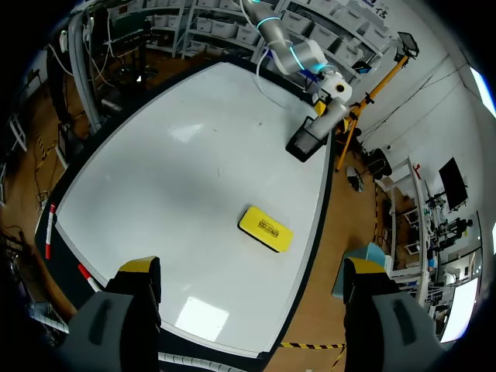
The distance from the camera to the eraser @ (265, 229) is thirty-one centimetres.
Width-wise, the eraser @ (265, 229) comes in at five centimetres.
